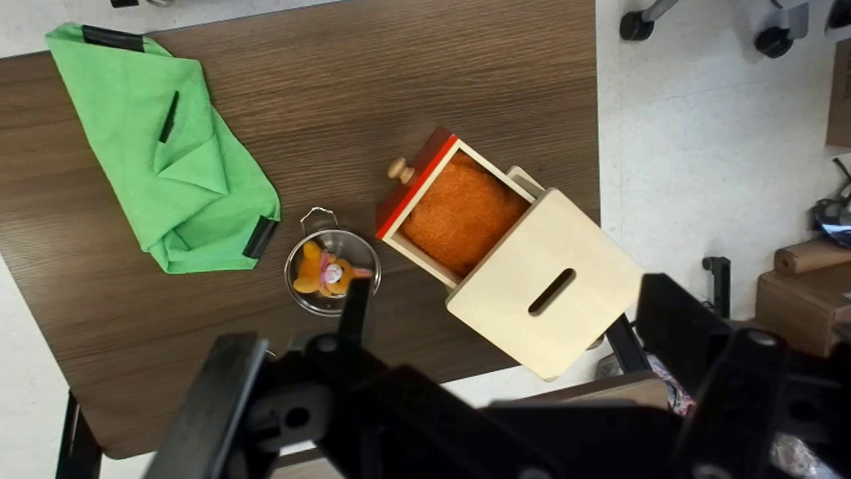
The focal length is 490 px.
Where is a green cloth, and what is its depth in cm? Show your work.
Location: (193, 188)
Edge pixels: (124, 49), (232, 269)
Size in pixels = √((232 - 124)² + (269 - 49)²) = 245 px
Physical size ≈ 22.2 cm
Distance from the camera = focal length × physical size / size in pixels = 490 × 22.2 / 245 = 44.4 cm
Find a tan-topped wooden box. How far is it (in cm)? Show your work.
Location: (542, 297)
Edge pixels: (446, 303), (555, 189)
Size in pixels = √((555 - 446)² + (303 - 189)²) = 158 px
Physical size ≈ 13.9 cm
Distance from the camera = focal length × physical size / size in pixels = 490 × 13.9 / 158 = 43.1 cm
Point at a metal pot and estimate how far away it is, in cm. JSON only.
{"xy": [338, 240], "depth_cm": 51.1}
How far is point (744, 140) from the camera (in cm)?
127.0
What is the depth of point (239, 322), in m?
0.537
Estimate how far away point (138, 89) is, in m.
0.438
